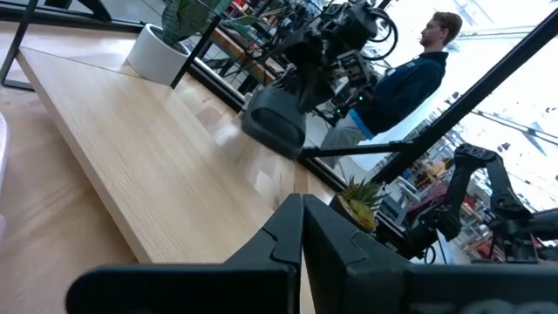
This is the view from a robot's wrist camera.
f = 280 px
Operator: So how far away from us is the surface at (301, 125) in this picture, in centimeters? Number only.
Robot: 45.6
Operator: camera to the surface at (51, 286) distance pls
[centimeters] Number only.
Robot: 18.9
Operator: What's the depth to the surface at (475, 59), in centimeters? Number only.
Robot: 358.2
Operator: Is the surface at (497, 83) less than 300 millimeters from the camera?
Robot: no
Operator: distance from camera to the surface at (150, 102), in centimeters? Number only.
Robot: 36.5
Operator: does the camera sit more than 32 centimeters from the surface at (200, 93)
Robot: yes
